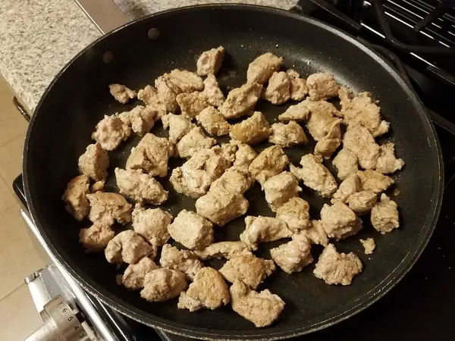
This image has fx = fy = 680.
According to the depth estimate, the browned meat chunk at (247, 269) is forty-seven centimetres from the camera.
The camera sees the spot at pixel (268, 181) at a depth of fifty-one centimetres.
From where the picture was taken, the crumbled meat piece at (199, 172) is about fifty-two centimetres away.
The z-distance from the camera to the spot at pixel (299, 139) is fifty-four centimetres.
